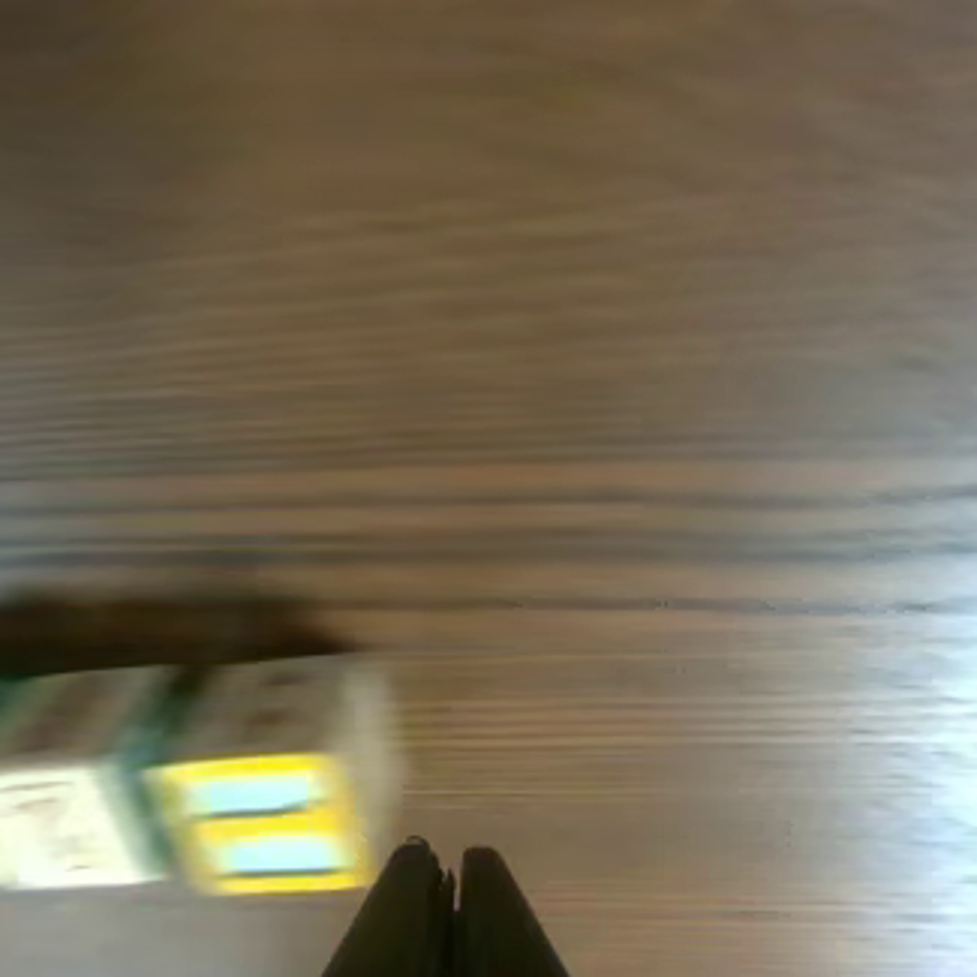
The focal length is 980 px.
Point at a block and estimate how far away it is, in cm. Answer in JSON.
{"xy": [281, 777], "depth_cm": 15.9}
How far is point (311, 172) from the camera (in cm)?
14.7
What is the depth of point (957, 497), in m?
0.15
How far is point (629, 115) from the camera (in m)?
0.14
